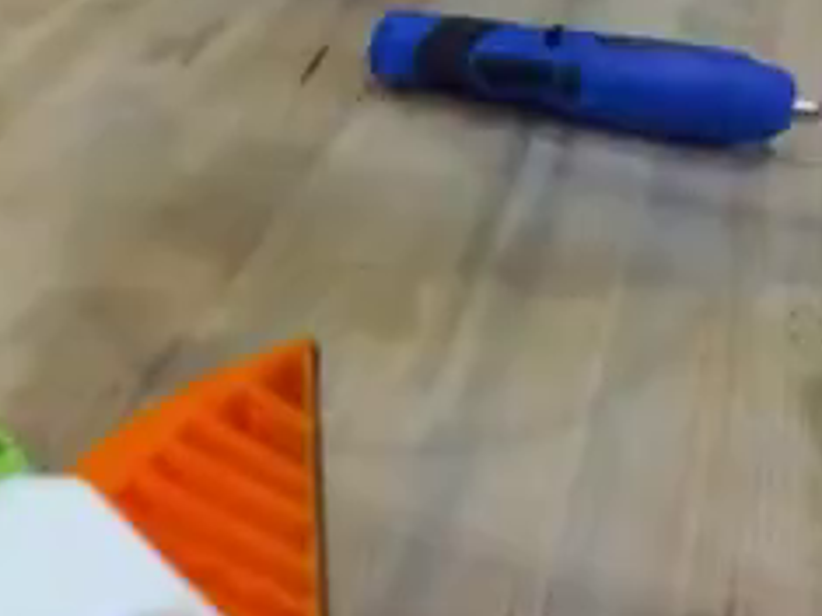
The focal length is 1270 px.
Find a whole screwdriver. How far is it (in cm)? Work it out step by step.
Location: (666, 89)
Endpoints: (595, 125), (606, 35)
Apparent size = sqrt((606 - 595)^2 + (125 - 35)^2) = 91 px
True size ≈ 4.3 cm
Distance = focal length * true size / apparent size = 1270 * 4.3 / 91 = 60.0 cm
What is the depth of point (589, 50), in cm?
60.6
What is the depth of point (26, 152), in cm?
56.7
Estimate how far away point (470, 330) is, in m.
0.484
